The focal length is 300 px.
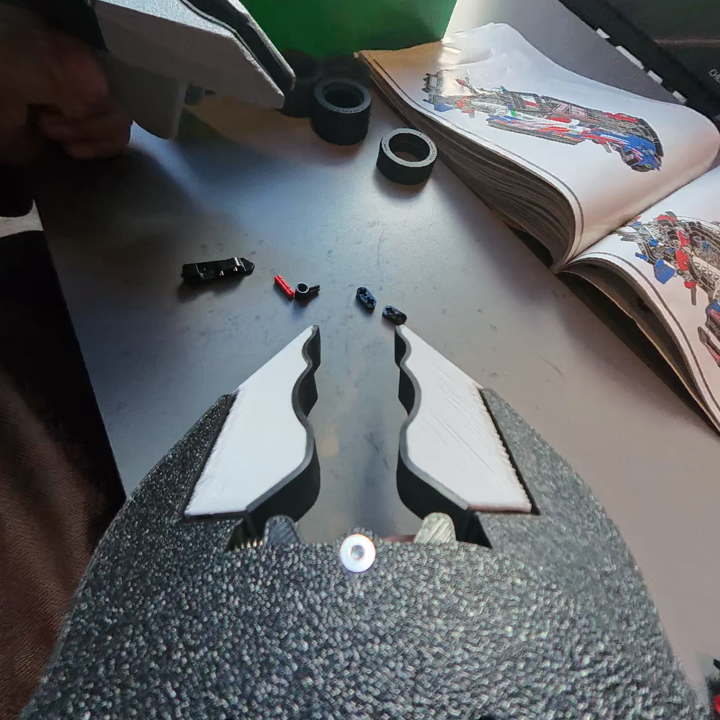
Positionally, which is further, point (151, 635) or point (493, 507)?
point (493, 507)

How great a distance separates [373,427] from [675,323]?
18.5 cm

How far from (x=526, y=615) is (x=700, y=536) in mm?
199

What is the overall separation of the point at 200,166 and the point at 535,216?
0.757 feet

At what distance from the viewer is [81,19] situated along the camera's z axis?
10.2cm

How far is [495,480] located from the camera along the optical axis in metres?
0.068

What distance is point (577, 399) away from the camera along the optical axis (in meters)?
0.179

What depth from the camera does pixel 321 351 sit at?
17.1cm

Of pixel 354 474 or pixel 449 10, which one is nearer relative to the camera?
pixel 354 474

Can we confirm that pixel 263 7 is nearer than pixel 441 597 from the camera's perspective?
No

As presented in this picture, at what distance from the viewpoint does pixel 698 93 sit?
1.112 feet

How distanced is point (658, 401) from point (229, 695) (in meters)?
0.249

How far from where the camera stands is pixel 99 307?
0.535ft

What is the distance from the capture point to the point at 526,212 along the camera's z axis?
0.208 meters

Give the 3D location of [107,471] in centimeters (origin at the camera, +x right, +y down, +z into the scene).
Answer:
(-12.4, 5.5, 14.8)

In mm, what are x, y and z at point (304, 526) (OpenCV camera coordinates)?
(-26, 76, 139)

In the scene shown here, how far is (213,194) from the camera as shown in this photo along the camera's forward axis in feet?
0.658

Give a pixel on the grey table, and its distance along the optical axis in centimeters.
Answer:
(506,370), 18.1 centimeters
